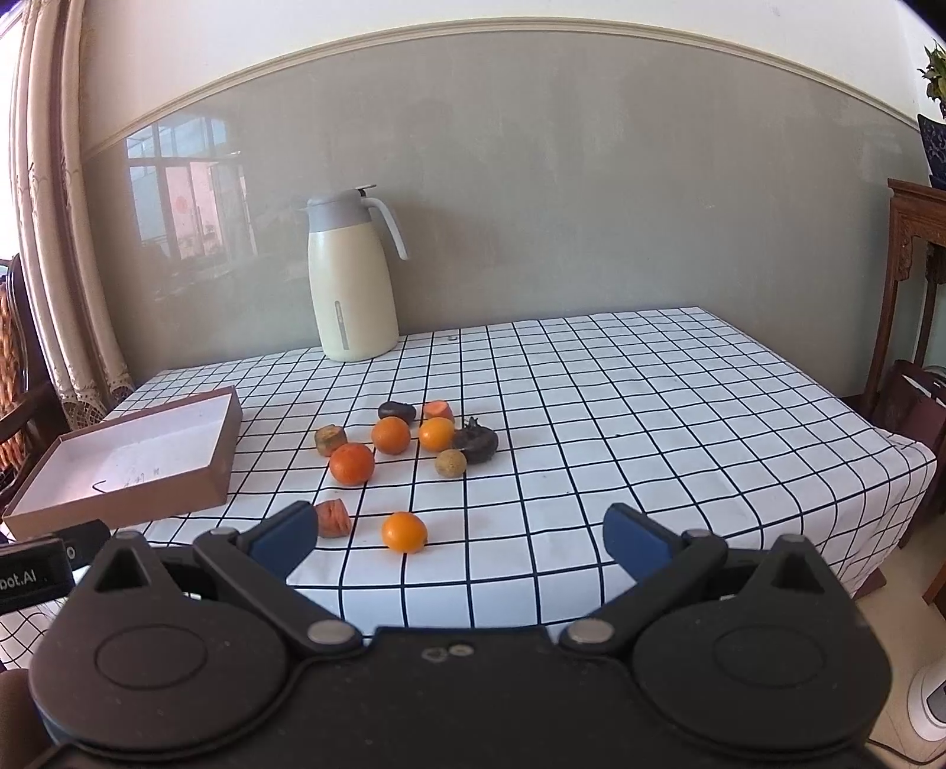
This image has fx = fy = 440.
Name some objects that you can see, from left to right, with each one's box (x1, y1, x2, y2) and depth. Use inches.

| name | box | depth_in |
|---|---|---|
| brown cardboard box | [3, 387, 242, 539] | 18.3 |
| cream thermos jug | [306, 188, 408, 361] | 25.0 |
| orange carrot piece | [315, 499, 352, 538] | 12.9 |
| orange fruit | [329, 443, 375, 486] | 15.2 |
| orange fruit | [371, 416, 411, 455] | 16.9 |
| dark purple eggplant | [378, 401, 417, 425] | 18.8 |
| orange fruit | [381, 512, 427, 554] | 12.2 |
| orange fruit | [418, 417, 455, 453] | 16.8 |
| orange carrot piece | [423, 400, 453, 420] | 18.5 |
| brown potato | [435, 448, 468, 479] | 15.2 |
| dark purple eggplant | [453, 418, 498, 464] | 16.0 |

